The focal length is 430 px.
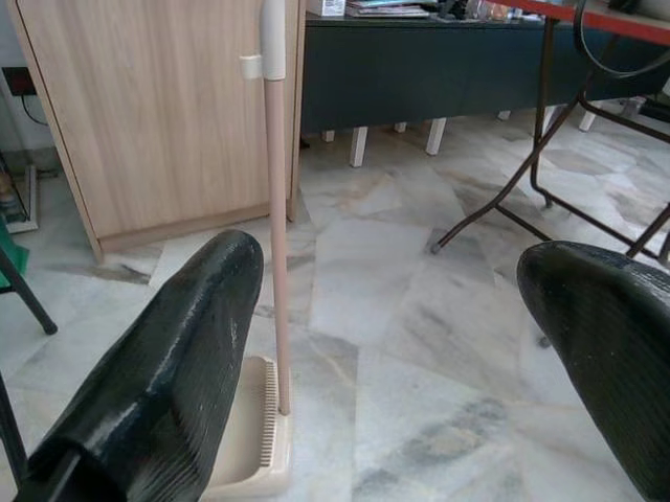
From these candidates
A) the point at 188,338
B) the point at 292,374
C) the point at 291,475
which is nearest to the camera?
the point at 188,338

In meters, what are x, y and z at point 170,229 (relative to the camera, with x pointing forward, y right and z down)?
(1.173, -0.466, -0.055)

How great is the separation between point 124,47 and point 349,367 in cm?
84.2

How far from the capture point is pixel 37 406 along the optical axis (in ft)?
2.632

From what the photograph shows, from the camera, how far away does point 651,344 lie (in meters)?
0.064

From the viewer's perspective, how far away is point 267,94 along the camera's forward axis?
38.5cm

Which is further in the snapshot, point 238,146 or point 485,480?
point 238,146

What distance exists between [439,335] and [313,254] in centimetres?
42.2

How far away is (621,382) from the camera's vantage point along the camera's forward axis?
0.070 m

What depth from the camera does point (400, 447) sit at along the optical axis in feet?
2.679

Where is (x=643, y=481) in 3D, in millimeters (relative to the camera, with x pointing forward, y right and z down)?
(68, 49, 37)

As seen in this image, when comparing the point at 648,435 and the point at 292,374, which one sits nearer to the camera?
the point at 648,435

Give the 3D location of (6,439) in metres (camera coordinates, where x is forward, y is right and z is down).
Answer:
(0.596, -0.466, 0.269)

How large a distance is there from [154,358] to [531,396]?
1040 millimetres

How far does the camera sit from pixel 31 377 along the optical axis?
2.779 feet

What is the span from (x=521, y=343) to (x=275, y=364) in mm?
621

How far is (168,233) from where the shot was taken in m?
1.177

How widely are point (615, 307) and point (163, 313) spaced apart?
74mm

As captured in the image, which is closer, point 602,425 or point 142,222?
point 602,425

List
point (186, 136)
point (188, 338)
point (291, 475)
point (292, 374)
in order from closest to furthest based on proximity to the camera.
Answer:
point (188, 338)
point (291, 475)
point (292, 374)
point (186, 136)

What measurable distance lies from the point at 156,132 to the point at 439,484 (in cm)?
97.3

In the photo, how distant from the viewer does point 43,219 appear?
1.223 m

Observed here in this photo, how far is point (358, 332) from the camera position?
1.025m
